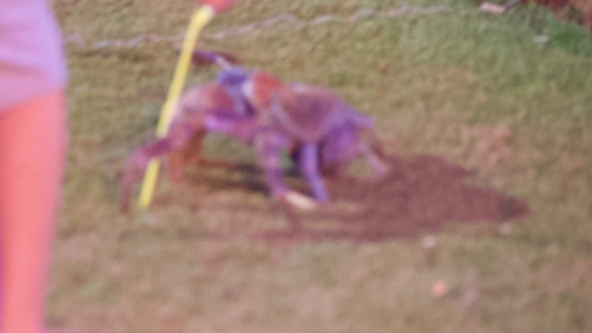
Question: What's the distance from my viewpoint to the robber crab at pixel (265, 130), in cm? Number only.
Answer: 267

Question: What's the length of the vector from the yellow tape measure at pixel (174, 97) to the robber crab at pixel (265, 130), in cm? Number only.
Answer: 18

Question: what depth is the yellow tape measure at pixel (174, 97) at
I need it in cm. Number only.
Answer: 264

